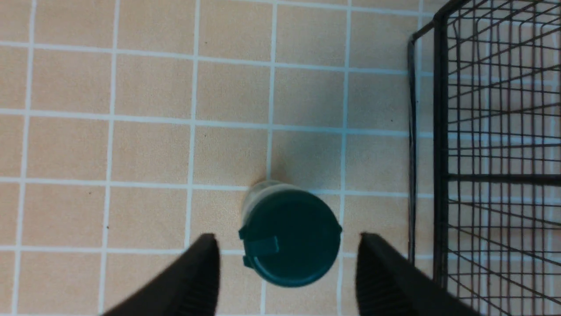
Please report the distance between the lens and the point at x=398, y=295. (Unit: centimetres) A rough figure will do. 8 cm
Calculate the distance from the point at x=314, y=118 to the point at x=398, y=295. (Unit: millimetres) 179 mm
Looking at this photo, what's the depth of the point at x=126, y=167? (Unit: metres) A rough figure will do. 0.24 m
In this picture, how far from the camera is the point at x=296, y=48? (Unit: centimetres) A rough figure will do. 25 cm
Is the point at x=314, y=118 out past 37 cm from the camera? no
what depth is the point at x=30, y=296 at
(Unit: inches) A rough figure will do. 9 in
